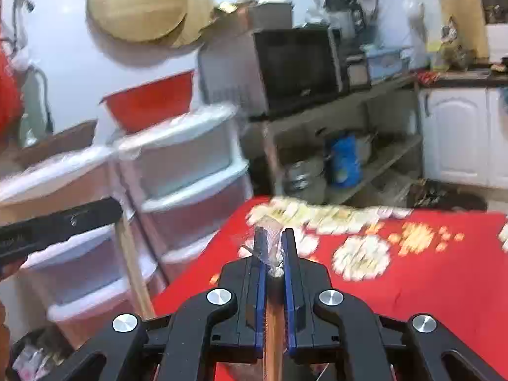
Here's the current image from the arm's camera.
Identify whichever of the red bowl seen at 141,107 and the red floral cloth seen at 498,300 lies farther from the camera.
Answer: That would be the red bowl.
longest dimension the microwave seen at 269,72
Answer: Around 53.5 centimeters long.
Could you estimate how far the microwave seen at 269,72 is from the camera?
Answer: I'd estimate 88.6 centimeters.
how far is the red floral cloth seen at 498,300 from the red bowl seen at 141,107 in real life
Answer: About 85.3 centimeters apart.
